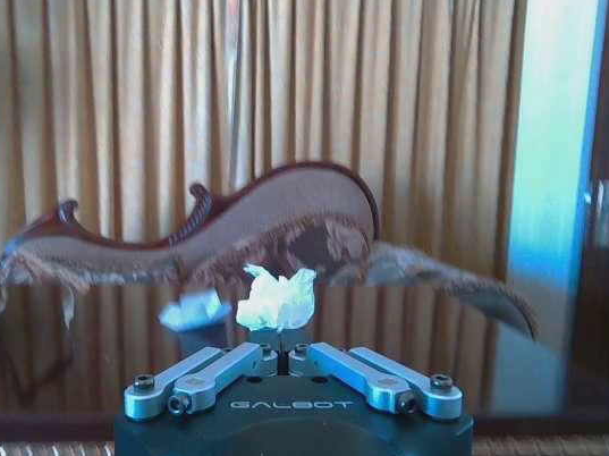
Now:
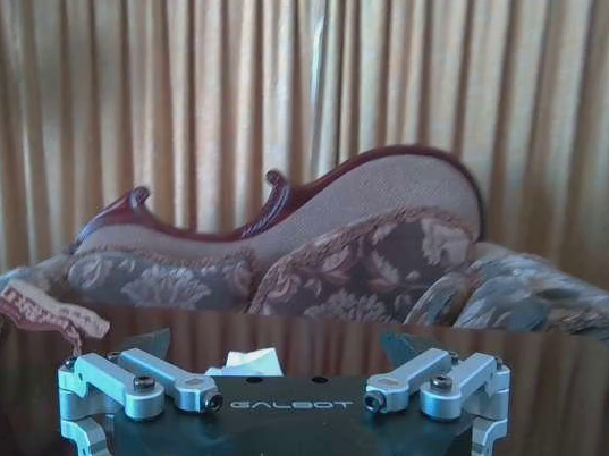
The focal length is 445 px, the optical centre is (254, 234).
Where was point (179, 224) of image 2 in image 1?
[105, 234]
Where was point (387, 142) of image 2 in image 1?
[296, 159]
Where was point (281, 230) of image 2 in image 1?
[205, 237]
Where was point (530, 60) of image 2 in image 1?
[408, 92]
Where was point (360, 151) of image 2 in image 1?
[272, 167]
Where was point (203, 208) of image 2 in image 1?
[128, 219]
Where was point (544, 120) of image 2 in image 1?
[423, 141]
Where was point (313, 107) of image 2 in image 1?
[230, 127]
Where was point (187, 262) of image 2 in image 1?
[118, 269]
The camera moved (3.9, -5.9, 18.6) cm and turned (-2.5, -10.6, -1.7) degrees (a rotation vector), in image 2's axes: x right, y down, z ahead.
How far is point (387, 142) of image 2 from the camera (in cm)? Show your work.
In image 1: (296, 159)
Lens distortion: small
Corrected for the turn = (296, 159) rotated by (2.5, 10.6, 1.7) degrees = (385, 138)
Parallax in y = 138 - 142 = -4 px, too small to triangulate
Depth by eye: about 222.6 cm
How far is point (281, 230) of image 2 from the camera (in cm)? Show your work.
In image 1: (205, 237)
Lens distortion: small
Corrected for the turn = (205, 237) rotated by (2.5, 10.6, 1.7) degrees = (288, 217)
Parallax in y = 217 - 230 = -13 px
Pixels from centre = 217 - 234 = -17 px
Depth = (focal length * move down - pixels from centre * move ahead) / parallax = (445 * (-5.9) - (-17) * 18.6) / (-13) = (-2625.5 - (-316.2)) / (-13) = -2309.3 / (-13) = 177.6 cm
